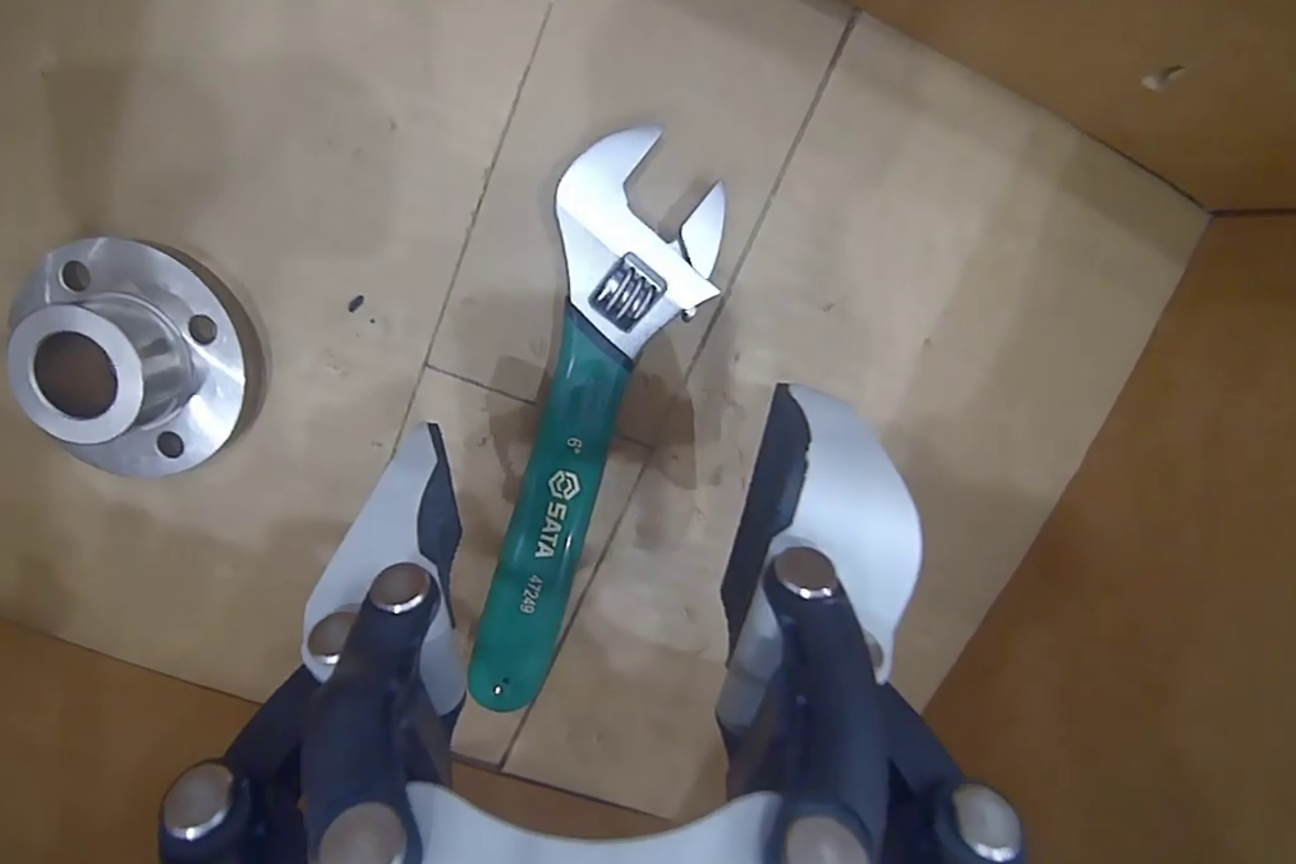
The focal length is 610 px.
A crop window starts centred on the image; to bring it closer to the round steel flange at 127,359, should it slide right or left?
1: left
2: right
1
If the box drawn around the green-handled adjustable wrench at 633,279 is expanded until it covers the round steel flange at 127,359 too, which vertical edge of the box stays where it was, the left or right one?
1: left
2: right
2
